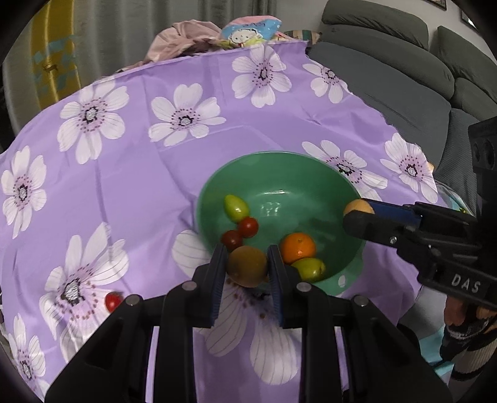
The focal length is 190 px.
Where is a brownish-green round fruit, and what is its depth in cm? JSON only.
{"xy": [247, 266], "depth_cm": 10.2}
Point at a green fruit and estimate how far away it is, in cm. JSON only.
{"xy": [309, 269], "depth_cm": 18.1}
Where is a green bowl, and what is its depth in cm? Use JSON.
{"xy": [357, 263], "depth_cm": 16.1}
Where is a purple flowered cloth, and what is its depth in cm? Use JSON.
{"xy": [125, 174], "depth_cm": 36.0}
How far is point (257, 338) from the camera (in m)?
0.166
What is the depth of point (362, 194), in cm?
34.6
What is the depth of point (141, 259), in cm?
21.9
